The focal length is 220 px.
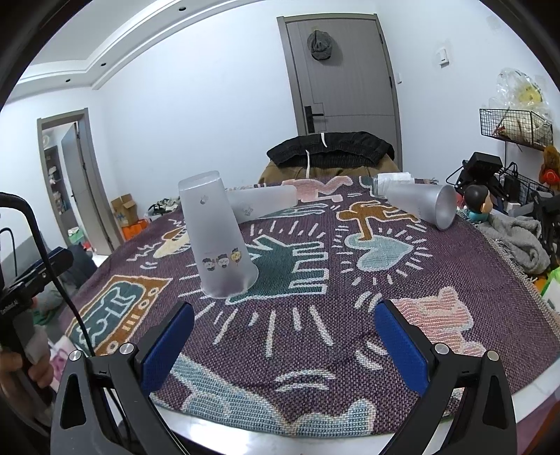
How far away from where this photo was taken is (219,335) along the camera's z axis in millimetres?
210

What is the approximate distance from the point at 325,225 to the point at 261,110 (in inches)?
63.64

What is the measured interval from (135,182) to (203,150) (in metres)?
1.05

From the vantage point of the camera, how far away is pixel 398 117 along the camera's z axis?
1.41 metres

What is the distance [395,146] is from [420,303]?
71.33 inches

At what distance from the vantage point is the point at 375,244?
32.6cm

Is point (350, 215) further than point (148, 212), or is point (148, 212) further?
point (148, 212)

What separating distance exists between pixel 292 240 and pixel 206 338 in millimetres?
226

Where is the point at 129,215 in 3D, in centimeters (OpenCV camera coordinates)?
(-189.8, -31.0, 215.9)

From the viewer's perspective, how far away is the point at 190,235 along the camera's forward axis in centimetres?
24.5

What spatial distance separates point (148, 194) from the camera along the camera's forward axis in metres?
2.12

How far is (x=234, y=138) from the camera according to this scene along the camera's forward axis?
1.74 meters

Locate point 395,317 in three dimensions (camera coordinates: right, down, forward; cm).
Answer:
(5.2, 3.5, 8.6)

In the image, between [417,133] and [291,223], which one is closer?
[291,223]

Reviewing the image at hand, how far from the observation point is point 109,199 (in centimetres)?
209.9

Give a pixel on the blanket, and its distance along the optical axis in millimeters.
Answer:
(315, 329), 205 millimeters

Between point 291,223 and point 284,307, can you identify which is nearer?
point 284,307

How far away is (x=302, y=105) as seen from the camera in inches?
59.76

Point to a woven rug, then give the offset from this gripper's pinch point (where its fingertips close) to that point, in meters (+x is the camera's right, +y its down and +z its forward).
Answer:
(315,280), offset (0.040, 0.015, 0.146)
